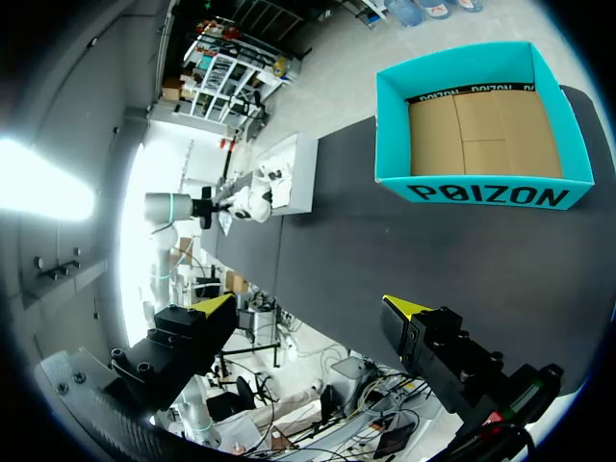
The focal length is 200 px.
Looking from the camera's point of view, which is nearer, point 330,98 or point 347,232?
point 347,232

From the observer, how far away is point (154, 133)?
360.5 cm

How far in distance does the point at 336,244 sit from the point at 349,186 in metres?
0.18

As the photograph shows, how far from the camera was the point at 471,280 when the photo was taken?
0.30m

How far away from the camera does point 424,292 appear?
382 millimetres

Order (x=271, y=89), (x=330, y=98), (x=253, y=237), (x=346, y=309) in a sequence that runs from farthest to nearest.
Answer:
(x=271, y=89) > (x=330, y=98) > (x=253, y=237) > (x=346, y=309)

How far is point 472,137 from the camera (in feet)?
1.02

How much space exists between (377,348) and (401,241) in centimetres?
29.0

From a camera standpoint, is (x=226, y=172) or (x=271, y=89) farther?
(x=226, y=172)

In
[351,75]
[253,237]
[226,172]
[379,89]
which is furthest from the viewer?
[226,172]

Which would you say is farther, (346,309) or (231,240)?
(231,240)

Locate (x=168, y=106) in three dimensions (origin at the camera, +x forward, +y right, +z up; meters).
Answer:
(3.645, -3.657, 3.131)

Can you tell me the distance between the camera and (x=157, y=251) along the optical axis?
1.933 ft

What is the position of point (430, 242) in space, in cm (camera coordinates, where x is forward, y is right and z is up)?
(39.0, 26.5, -3.3)

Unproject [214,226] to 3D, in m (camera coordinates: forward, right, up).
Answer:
(2.057, -1.043, 0.003)

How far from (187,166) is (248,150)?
4.573ft

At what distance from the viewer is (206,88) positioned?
2976 mm

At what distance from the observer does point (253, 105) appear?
11.526ft

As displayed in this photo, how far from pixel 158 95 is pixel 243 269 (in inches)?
211.59

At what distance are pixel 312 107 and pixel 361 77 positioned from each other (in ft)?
2.65

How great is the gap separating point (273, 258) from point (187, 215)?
43.8 cm

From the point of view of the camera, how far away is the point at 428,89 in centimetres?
35.7

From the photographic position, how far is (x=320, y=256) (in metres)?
0.67
